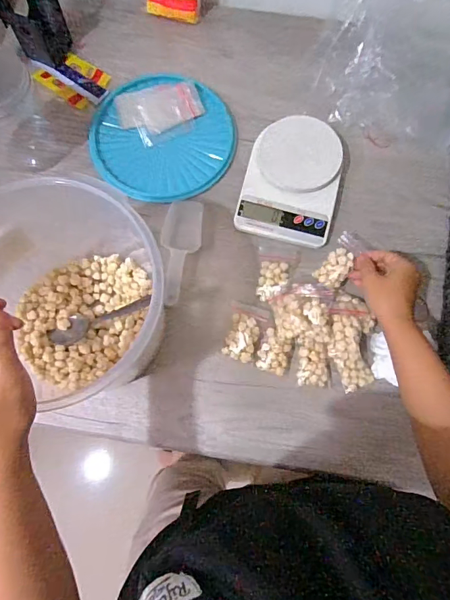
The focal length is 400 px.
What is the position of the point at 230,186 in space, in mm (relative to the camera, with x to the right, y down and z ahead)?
(8, -160, 560)

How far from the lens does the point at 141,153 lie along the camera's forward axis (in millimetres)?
581

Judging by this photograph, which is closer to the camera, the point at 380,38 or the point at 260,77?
the point at 380,38

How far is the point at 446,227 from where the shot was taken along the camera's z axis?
55.3 centimetres

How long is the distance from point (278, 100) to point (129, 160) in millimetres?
244

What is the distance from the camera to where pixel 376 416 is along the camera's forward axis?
47.7 centimetres

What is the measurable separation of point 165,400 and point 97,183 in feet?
0.911

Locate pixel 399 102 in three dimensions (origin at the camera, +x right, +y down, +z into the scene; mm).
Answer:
(256, -290, 583)

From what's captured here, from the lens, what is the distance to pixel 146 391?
50.5 centimetres

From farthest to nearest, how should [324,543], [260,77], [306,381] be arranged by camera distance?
[260,77], [306,381], [324,543]

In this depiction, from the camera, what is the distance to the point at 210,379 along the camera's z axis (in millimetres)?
512

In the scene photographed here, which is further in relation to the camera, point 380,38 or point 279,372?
point 380,38

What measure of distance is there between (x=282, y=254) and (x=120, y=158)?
272 mm

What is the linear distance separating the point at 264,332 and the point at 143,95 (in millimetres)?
396

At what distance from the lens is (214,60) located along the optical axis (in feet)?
2.074

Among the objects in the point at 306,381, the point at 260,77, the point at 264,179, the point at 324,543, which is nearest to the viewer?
the point at 324,543

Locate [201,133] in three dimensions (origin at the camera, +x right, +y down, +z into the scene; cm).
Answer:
(-3.4, -24.5, 58.6)

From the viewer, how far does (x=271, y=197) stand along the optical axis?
54.9cm

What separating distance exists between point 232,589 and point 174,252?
0.362 m

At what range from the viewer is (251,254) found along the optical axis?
21.47 inches

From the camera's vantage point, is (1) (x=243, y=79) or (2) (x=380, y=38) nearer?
(2) (x=380, y=38)

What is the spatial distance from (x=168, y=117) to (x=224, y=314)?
307mm

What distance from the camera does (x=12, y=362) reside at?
0.279 meters
